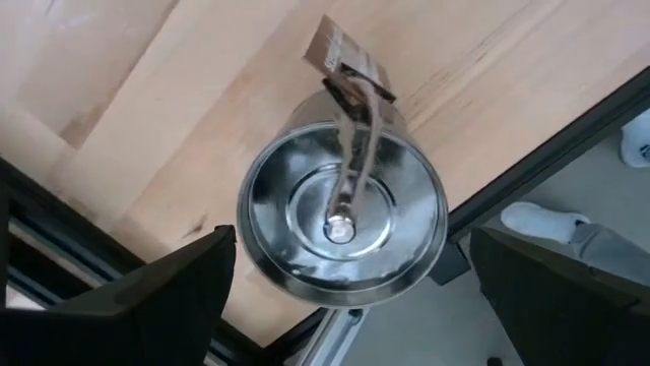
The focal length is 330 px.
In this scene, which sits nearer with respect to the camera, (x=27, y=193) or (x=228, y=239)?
(x=228, y=239)

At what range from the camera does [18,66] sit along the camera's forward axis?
7.65 inches

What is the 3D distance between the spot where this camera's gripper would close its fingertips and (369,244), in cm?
1.9

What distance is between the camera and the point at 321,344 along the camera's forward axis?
0.224 meters

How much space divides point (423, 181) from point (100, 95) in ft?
0.651

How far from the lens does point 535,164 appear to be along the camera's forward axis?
0.197 metres

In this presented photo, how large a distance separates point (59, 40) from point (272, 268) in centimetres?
18.5

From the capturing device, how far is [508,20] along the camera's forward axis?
0.167m

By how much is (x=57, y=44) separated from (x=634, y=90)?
12.70 inches

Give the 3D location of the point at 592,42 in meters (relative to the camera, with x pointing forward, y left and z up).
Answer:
(0.168, -0.137, 0.075)

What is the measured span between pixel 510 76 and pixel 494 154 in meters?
0.044

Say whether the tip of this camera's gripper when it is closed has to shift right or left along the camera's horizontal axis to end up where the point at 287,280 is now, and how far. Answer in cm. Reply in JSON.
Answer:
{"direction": "left", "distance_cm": 2.6}

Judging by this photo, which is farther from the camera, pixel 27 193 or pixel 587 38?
pixel 27 193

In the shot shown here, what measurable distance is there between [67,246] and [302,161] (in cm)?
21.3

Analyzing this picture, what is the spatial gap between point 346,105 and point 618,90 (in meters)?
0.170

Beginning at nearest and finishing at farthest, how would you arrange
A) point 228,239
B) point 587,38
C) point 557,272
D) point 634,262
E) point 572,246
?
1. point 557,272
2. point 228,239
3. point 587,38
4. point 634,262
5. point 572,246

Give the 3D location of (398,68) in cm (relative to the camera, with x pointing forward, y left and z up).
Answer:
(18.1, -3.9, 6.5)

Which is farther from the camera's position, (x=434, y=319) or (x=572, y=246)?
(x=434, y=319)

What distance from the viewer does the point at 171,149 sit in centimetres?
21.0

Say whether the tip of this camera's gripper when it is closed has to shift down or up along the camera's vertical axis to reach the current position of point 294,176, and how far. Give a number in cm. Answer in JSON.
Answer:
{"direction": "up", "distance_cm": 2.3}

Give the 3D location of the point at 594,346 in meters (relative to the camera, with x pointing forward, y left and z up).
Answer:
(0.064, -0.052, -0.031)

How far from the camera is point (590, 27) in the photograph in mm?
166

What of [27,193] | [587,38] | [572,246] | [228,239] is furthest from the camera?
[572,246]

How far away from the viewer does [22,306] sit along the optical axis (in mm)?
276

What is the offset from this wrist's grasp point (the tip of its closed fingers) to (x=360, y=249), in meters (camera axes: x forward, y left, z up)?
(0.018, -0.002, -0.005)

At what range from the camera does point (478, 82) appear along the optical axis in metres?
0.181

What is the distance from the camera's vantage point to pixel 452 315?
1.269 metres
